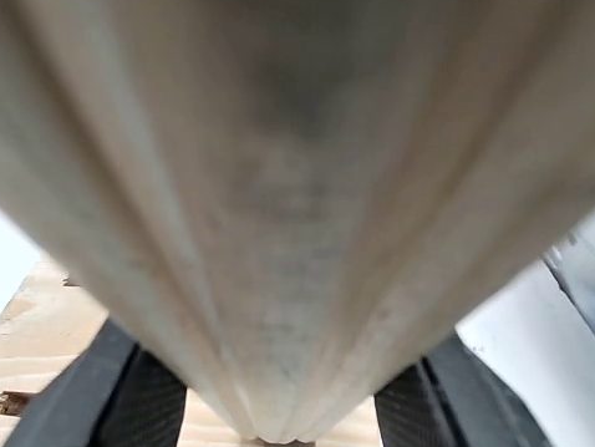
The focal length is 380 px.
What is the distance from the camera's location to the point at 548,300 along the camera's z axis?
0.275 m

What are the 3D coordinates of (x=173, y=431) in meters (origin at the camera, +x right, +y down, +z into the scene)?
(-0.026, 0.043, 0.074)

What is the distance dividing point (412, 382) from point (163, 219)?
49mm

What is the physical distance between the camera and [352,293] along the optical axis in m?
0.053

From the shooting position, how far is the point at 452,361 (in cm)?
6.4

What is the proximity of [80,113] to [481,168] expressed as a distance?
4.2 centimetres

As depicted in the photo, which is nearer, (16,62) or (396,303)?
(16,62)

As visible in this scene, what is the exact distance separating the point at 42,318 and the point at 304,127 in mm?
204

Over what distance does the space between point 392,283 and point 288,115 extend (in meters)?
0.028

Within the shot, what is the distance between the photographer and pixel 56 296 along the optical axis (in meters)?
0.191

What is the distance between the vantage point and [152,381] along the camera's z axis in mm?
63

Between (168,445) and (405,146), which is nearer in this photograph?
(405,146)

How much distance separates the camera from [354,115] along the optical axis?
0.125 feet

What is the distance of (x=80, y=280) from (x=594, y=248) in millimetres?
300

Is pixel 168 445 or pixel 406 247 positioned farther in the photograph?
pixel 168 445

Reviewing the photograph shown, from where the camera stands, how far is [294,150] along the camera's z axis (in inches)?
1.56

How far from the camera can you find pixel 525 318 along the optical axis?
0.264 m

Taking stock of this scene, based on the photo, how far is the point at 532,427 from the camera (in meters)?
0.057

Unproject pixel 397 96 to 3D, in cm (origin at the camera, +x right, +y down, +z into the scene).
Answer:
(0.9, -1.2, 3.8)

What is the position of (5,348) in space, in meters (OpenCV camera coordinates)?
(-0.144, 0.061, 0.172)
